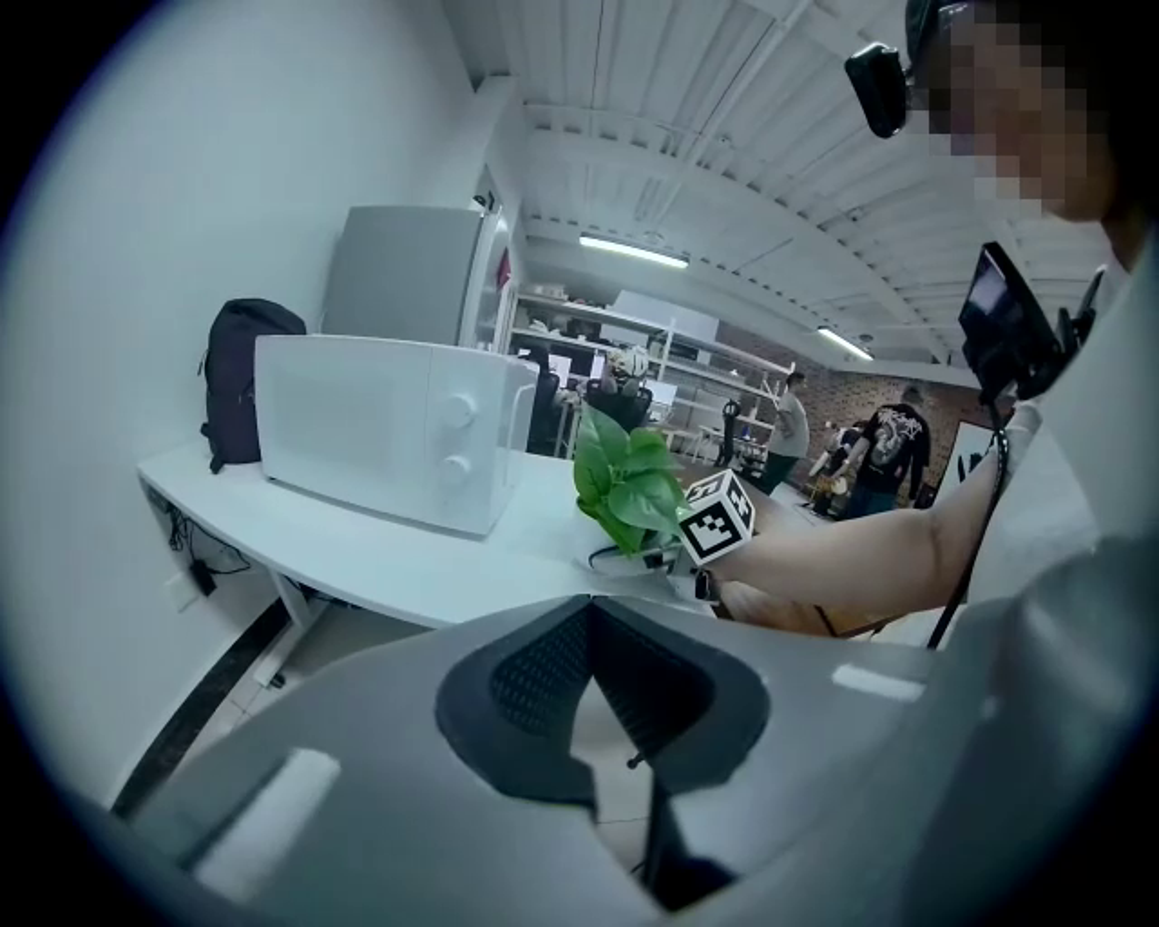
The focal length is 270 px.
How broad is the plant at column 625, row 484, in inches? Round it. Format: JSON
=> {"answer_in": 4}
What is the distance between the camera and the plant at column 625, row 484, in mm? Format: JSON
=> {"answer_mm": 279}
